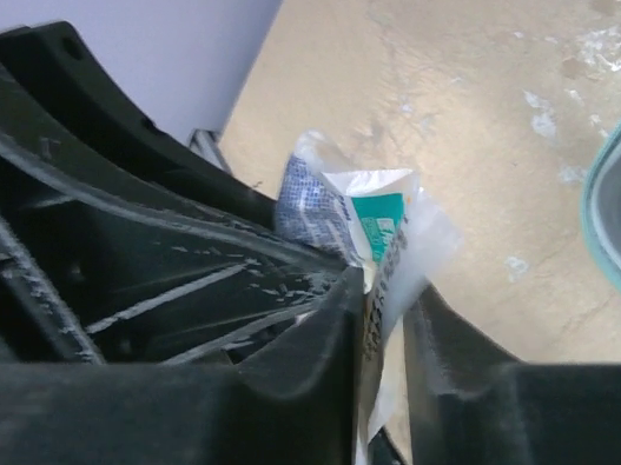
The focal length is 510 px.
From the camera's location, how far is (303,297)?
16.6 cm

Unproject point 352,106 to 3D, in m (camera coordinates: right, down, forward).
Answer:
(0.036, -0.104, 0.419)

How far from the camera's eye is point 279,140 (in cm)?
49.8

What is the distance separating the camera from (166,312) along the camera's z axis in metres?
0.167

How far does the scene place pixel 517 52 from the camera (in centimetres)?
30.3

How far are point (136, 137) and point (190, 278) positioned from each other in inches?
1.86

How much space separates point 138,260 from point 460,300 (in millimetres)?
247

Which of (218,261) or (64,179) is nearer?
(64,179)

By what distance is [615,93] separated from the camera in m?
0.259

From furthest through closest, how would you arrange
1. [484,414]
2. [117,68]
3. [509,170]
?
[117,68], [509,170], [484,414]

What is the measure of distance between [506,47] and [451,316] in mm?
268

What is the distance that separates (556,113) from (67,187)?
26.1cm

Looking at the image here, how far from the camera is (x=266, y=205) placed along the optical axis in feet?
0.582

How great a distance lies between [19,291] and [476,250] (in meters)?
0.265

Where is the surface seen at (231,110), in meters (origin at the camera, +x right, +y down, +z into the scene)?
(-0.088, -0.142, 0.608)

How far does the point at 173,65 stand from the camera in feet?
1.757

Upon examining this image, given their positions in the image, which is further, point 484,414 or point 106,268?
point 106,268

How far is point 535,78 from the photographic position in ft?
0.968

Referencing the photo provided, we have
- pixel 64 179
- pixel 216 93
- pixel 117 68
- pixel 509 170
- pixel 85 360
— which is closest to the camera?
pixel 64 179

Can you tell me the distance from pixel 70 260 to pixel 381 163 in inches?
11.00

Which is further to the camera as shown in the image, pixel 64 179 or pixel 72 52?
pixel 72 52

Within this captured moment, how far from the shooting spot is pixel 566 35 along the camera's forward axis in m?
0.279

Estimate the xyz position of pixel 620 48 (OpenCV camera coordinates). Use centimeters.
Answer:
(16.9, -10.1, 25.5)
